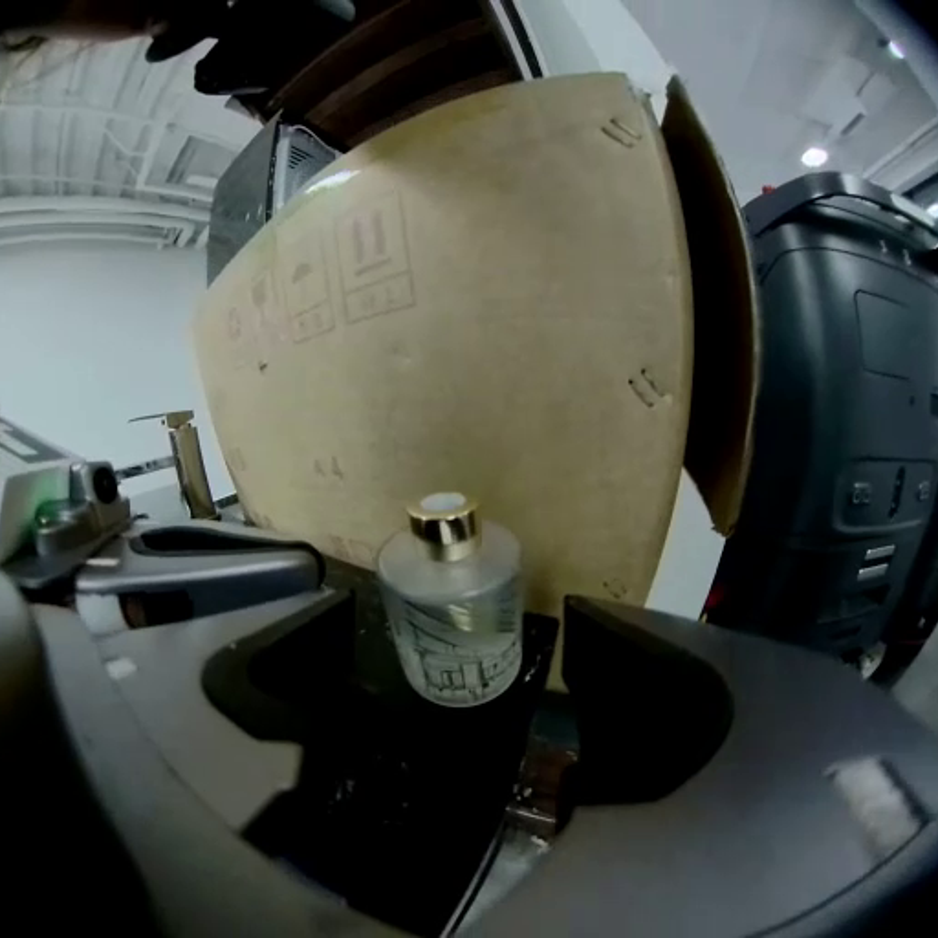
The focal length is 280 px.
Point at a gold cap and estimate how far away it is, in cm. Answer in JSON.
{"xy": [442, 519], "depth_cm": 9.4}
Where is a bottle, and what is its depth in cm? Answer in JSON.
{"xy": [449, 574], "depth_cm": 9.3}
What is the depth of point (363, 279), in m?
0.140
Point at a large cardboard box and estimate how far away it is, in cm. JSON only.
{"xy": [466, 310], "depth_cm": 12.9}
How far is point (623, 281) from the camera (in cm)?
10.0
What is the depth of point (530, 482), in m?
0.153
